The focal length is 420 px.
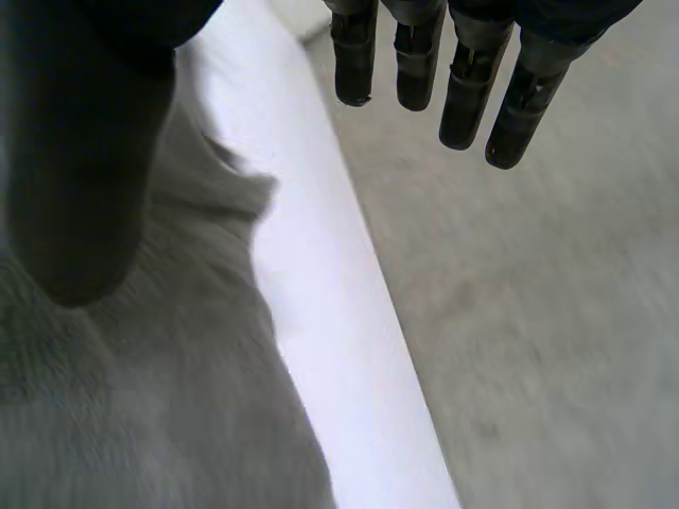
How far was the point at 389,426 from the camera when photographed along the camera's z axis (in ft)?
1.57

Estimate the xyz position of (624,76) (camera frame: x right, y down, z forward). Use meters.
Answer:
(0.396, -0.239, 0.568)

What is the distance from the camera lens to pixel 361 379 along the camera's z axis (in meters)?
0.46

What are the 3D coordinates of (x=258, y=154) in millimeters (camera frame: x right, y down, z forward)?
(-85, -106, 460)

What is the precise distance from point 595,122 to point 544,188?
0.363ft

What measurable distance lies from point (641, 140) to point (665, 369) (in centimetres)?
29.1

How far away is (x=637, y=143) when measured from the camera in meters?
0.54

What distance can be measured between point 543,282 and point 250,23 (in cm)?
56.2

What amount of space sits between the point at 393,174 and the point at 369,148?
69mm

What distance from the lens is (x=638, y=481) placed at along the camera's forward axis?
1.576 ft

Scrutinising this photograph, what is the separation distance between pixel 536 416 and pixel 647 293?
0.21 metres

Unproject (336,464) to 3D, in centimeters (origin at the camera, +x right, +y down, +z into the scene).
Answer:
(0.1, 18.8, 36.5)

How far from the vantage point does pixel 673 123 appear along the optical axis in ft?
1.74

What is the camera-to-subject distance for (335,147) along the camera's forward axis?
2.430ft

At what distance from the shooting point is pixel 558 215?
22.55 inches

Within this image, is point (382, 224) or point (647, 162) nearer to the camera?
point (647, 162)

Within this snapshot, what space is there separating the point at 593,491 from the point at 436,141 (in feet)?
1.71

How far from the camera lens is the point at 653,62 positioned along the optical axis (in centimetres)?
55.5

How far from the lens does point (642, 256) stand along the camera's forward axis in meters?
0.52
